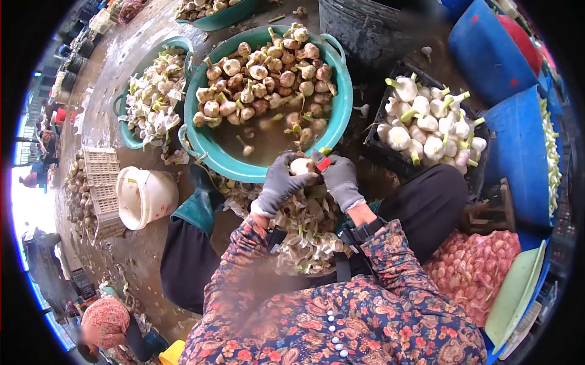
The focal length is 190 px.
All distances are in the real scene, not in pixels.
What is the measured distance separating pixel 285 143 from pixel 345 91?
241 millimetres

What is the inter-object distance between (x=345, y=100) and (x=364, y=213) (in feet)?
1.078

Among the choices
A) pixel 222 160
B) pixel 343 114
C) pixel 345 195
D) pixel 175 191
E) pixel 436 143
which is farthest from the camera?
pixel 175 191

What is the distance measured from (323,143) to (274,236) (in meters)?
0.315

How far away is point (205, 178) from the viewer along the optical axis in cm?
66.4

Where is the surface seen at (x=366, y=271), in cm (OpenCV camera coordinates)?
(15.1, 19.3, 36.1)

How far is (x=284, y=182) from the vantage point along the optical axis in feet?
1.217

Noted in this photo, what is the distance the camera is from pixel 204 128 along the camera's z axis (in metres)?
0.557

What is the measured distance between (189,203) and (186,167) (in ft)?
0.836

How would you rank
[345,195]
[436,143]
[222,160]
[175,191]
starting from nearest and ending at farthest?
[345,195] < [436,143] < [222,160] < [175,191]

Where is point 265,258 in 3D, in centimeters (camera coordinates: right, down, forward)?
(-12.5, 28.2, 66.4)

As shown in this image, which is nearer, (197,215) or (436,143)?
(436,143)

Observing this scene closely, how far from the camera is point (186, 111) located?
511 millimetres

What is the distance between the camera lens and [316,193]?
0.626 metres

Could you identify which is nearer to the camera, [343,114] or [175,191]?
[343,114]

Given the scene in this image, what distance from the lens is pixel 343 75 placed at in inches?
18.62

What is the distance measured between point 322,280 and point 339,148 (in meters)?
0.445

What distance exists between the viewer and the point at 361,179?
0.656 metres

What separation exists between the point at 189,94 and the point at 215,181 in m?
0.351

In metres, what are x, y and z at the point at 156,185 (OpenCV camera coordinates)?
(-0.540, 0.005, 0.564)

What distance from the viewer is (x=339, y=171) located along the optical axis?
35.5 centimetres

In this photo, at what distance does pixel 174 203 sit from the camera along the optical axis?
2.300 ft

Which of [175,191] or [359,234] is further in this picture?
[175,191]
